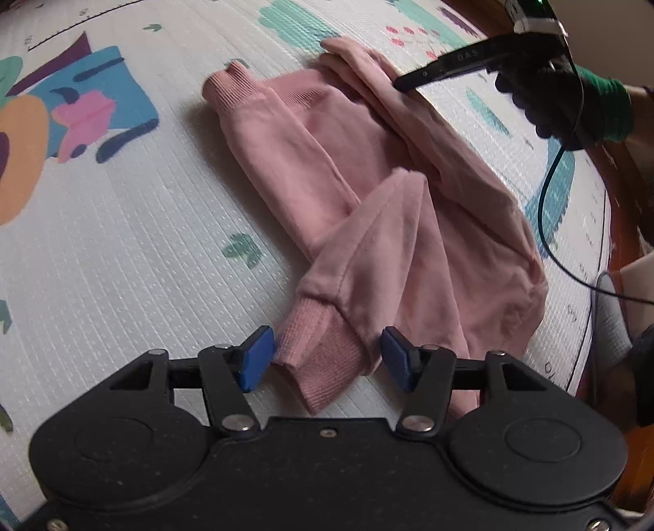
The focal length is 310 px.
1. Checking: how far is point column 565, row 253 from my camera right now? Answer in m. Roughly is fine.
I'd say 0.29 meters.
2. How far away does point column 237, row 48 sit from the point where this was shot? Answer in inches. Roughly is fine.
Close to 9 inches.
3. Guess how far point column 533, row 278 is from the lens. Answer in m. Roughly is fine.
Around 0.23 meters.
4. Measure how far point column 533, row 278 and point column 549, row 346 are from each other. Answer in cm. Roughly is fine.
Just about 7 centimeters.
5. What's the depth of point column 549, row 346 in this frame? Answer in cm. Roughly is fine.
It's roughly 22 centimeters from the lens.
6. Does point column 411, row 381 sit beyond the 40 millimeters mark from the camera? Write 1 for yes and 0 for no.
1
